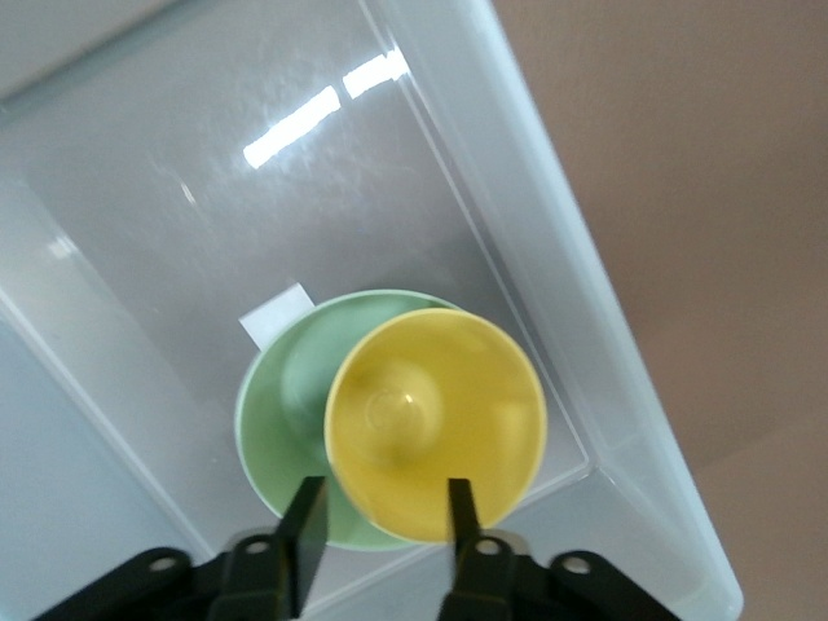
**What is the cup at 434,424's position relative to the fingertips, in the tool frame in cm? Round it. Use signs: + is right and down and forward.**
2, -1, 7

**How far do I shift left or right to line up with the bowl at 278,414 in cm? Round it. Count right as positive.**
-6

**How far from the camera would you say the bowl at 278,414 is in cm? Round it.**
24

